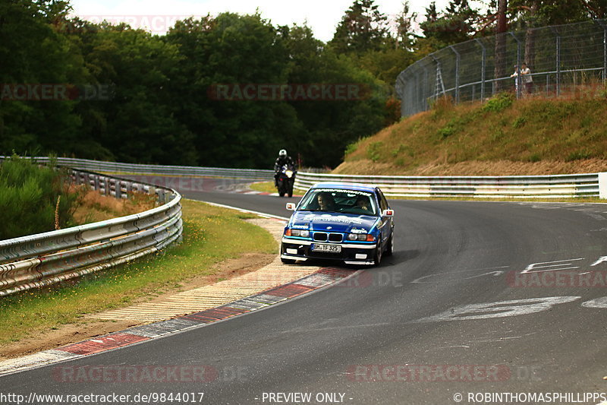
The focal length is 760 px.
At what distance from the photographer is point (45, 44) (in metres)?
62.5

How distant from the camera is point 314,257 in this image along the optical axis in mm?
13398

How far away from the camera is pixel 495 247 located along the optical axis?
15.1 meters

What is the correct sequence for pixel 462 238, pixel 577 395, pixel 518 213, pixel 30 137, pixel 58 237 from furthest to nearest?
pixel 30 137, pixel 518 213, pixel 462 238, pixel 58 237, pixel 577 395

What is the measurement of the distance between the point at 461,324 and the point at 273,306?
2.67 meters

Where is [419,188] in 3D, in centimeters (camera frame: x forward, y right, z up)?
(3167, 485, 60)

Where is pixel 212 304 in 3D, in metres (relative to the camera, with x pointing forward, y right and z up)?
(10.30, -1.24, -1.39)

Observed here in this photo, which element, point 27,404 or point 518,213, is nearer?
point 27,404

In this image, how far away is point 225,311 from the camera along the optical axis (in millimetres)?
9773

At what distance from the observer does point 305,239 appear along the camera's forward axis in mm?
13398

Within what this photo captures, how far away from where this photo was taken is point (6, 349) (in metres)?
7.87

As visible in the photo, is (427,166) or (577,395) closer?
(577,395)

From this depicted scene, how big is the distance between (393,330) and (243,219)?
14.3 metres

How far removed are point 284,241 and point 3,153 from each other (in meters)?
47.9

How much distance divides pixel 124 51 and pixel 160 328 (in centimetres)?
7211

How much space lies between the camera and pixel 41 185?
1698 centimetres

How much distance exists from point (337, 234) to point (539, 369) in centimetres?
686

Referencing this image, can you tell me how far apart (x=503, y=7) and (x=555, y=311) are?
36712mm

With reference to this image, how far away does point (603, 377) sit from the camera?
6371mm

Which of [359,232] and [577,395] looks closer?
[577,395]

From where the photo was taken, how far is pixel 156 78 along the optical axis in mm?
78250

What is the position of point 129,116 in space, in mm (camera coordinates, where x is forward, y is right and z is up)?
(75812, -17482, 8607)

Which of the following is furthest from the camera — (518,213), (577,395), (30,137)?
(30,137)
